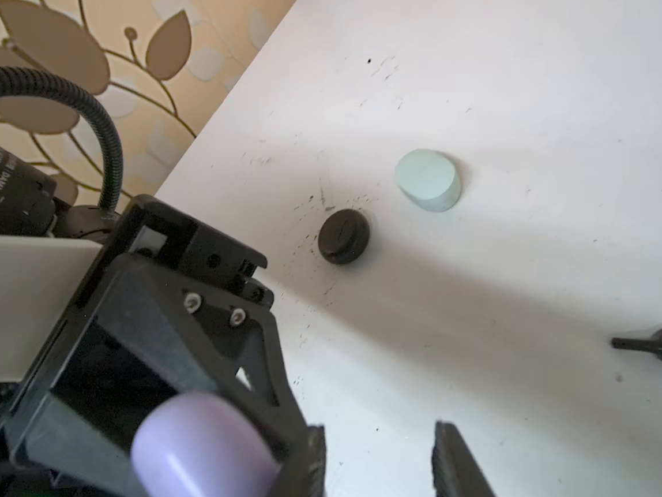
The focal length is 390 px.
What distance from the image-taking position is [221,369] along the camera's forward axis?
12.7 cm

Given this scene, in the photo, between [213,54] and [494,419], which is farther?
[213,54]

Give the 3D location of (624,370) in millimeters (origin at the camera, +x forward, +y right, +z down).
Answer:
(200, 162, 63)

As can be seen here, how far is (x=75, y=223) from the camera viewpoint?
8.06 inches

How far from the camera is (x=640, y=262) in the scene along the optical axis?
215 millimetres

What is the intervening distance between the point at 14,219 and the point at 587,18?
0.43 meters

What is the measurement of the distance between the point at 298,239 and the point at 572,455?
27.6 centimetres

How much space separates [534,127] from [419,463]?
0.25m

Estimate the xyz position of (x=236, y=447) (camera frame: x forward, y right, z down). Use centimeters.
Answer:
(9.8, -2.1, 4.4)

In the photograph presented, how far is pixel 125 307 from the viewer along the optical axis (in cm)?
13.8

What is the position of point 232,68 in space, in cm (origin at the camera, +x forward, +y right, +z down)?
(71.7, -17.4, -30.9)

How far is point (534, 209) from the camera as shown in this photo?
26.7 cm

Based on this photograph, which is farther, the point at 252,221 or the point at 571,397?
the point at 252,221

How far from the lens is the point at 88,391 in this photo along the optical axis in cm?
14.6

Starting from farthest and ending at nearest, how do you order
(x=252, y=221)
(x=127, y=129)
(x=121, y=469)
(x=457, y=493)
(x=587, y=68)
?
(x=127, y=129)
(x=252, y=221)
(x=587, y=68)
(x=121, y=469)
(x=457, y=493)

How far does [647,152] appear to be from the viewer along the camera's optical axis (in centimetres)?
23.8

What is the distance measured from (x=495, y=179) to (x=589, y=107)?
8.9 centimetres

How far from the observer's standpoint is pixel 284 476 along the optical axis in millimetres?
78

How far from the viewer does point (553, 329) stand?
22.8 cm

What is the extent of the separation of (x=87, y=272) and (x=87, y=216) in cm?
6.7

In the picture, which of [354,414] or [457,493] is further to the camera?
[354,414]

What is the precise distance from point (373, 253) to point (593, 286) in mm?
166

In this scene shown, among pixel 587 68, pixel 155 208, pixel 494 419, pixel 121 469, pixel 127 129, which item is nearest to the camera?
pixel 121 469
